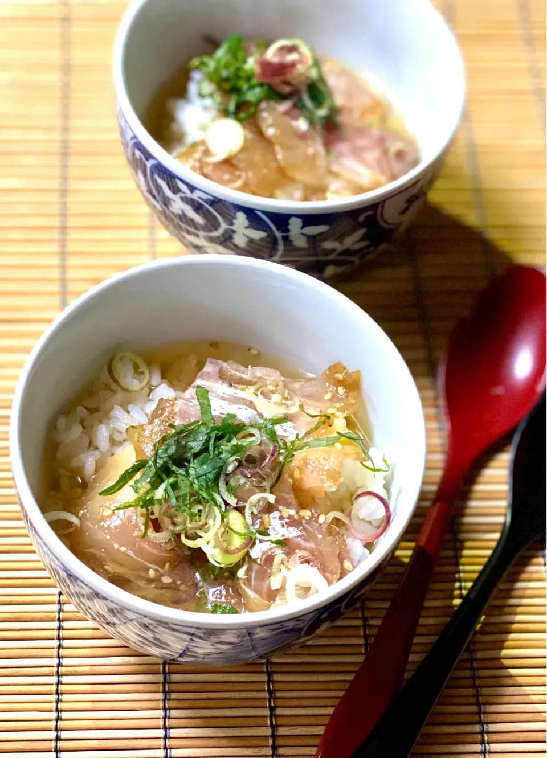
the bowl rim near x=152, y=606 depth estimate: 278 mm
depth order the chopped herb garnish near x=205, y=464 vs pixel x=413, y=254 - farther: Pixel x=413, y=254
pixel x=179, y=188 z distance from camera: 359 mm
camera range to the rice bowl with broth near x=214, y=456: 317 mm
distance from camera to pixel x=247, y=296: 347 mm
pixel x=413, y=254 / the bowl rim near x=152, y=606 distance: 207 mm
